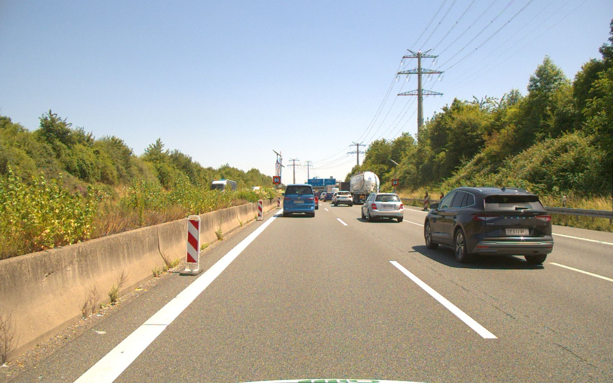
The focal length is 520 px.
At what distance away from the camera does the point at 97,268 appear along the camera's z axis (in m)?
6.88

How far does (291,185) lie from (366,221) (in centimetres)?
564

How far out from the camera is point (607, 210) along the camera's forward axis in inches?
860

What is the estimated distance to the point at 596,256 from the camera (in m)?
12.3

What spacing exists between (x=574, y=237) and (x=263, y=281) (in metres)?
13.0

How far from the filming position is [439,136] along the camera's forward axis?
251 feet

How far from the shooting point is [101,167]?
6953 centimetres

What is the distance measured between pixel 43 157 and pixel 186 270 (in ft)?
174

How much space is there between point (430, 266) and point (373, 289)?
9.98 ft

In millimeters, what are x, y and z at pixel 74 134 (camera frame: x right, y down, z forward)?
(-28362, -6112, 61726)

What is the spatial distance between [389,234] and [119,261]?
12.0 m

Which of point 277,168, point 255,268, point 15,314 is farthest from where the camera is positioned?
point 277,168

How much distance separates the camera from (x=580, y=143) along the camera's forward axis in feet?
112

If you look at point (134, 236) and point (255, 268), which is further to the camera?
point (255, 268)

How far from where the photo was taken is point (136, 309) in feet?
21.4

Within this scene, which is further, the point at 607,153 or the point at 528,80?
the point at 528,80

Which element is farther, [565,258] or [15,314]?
[565,258]

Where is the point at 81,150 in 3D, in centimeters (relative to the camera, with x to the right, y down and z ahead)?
(-2906, -459, 6500)

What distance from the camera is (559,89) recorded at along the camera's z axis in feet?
160

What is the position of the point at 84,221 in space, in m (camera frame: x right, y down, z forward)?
(-2.97, 0.41, 6.73)

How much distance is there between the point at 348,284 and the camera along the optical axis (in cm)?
850

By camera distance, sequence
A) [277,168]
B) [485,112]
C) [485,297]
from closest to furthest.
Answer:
[485,297], [485,112], [277,168]

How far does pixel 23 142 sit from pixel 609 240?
176ft
